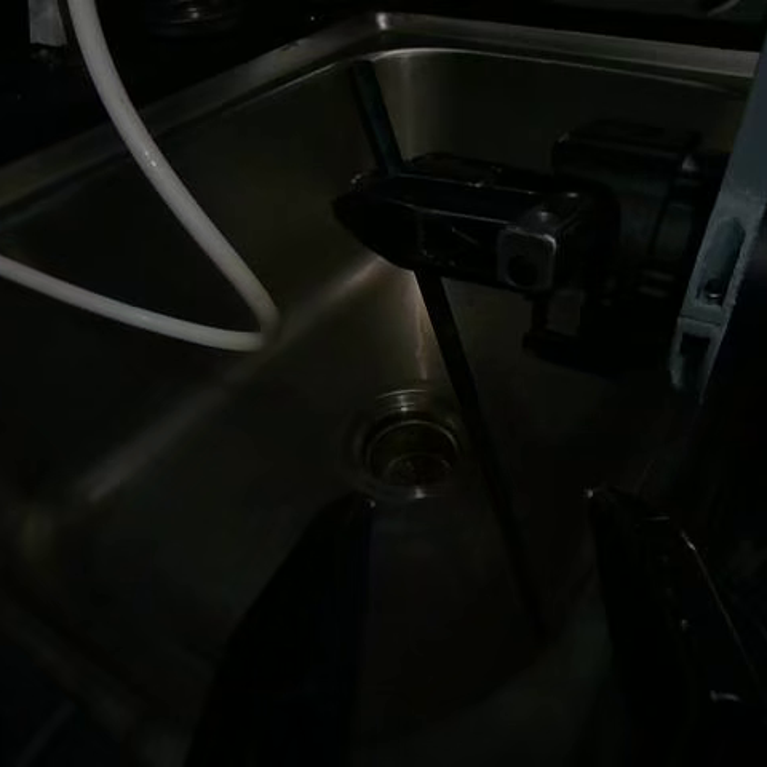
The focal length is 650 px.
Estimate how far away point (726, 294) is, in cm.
12.8
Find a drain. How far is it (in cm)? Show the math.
Position in the image: (406, 443)
Edges: (350, 450), (464, 439)
Size in the image = √((464 − 350)² + (450 − 439)²) = 115 px
Physical size ≈ 8.3 cm
Depth = focal length × physical size ÷ size in the image = 650 × 8.3 ÷ 115 = 46.9 cm
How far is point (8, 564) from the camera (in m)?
0.350
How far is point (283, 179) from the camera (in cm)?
49.0
